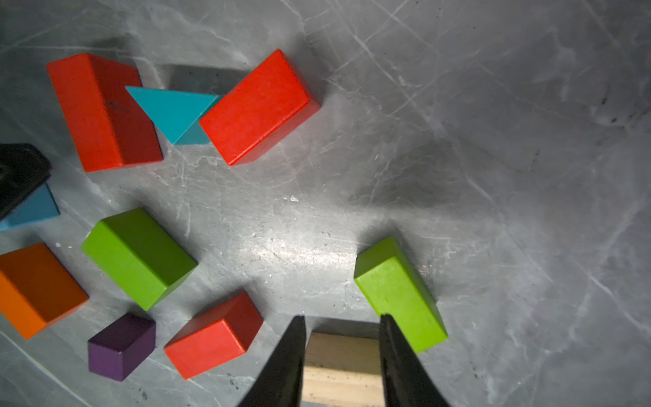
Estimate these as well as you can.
Work out whether the teal triangle at (172, 112) or the surface at (76, 181) is the more distant one. Format: JSON
Answer: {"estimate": "surface at (76, 181)"}
Less than 6.1 cm from the camera: is that where the surface at (261, 49) is? Format: JSON
Answer: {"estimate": false}
More than 8 cm between the camera and the surface at (504, 342)? Format: JSON
Answer: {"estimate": true}
How far away does the surface at (81, 143) sit from the point where this was shot in cm? Format: JSON
Answer: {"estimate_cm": 13.9}
Depth of the surface at (151, 362) from the viewer in cm? Format: JSON
Answer: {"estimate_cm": 21.2}
Camera-to-surface at (524, 389) range in cm? Format: JSON
Answer: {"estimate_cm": 17.1}
